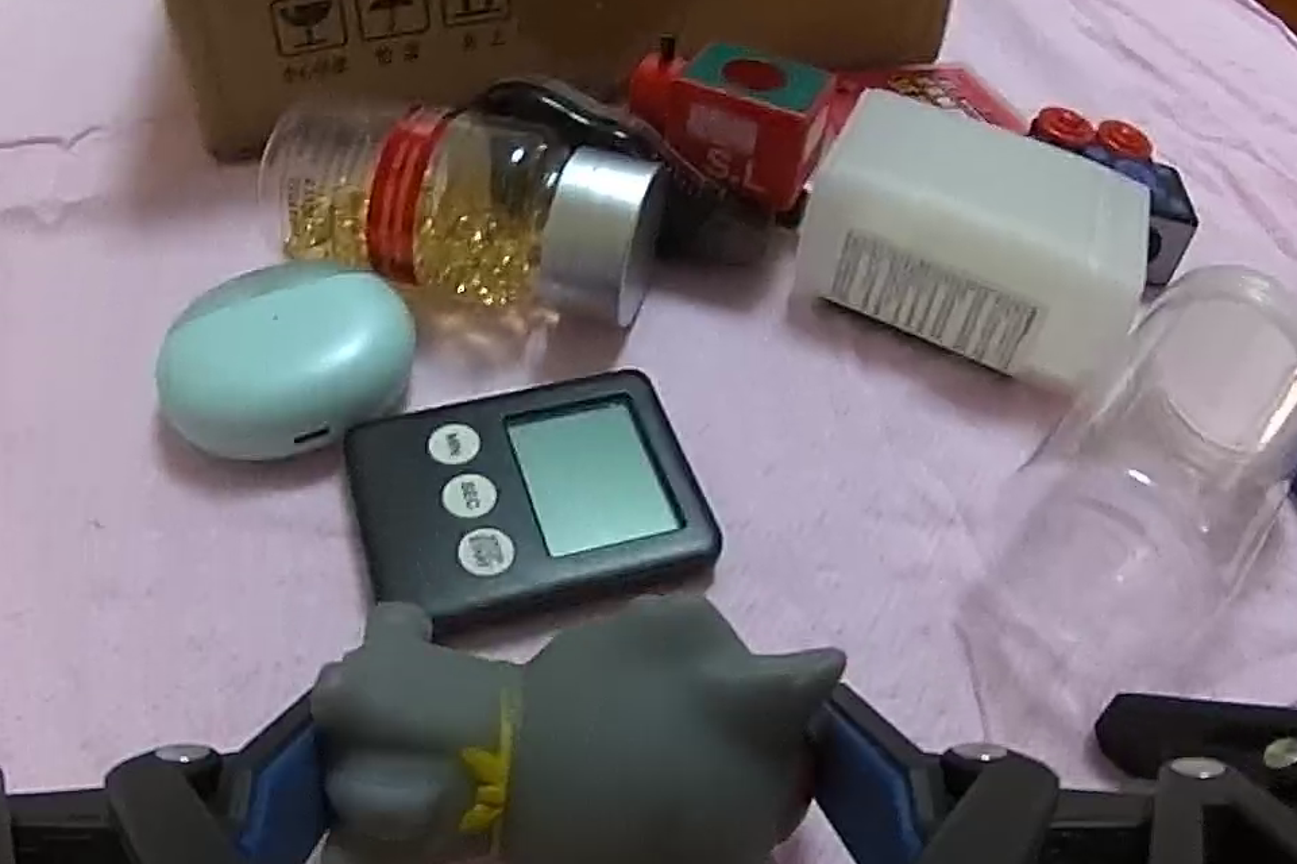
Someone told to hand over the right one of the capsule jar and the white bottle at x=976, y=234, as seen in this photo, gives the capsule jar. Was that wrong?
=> Yes.
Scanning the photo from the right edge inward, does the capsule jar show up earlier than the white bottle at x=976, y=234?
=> No.
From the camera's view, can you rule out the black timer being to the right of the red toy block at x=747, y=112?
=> Yes.
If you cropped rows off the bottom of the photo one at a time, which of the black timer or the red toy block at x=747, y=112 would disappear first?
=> The black timer.
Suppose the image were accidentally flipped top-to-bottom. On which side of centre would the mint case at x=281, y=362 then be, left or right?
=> Left.
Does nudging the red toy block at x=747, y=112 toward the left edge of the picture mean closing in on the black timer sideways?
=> Yes.
